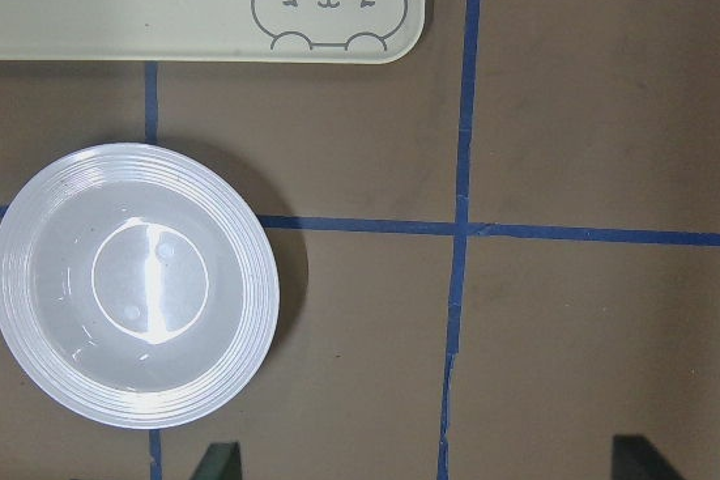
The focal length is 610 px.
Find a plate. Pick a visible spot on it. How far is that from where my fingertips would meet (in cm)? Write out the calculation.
Where the fingertips would meet: pixel (422, 451), depth ~ 16.0 cm
Plate: pixel (135, 281), depth ~ 48.8 cm
Forward = object depth - fingertip depth = 48.8 - 16.0 = 32.8 cm
Right of the fingertips ~ -20.7 cm
Down from the fingertips ~ -1.8 cm
Distance = sqrt(forward**2 + right**2 + down**2) = sqrt(32.8**2 + (-20.7)**2 + (-1.8)**2) = 38.8 cm
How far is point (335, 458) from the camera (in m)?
0.514
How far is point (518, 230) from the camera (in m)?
0.477
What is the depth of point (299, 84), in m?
0.465
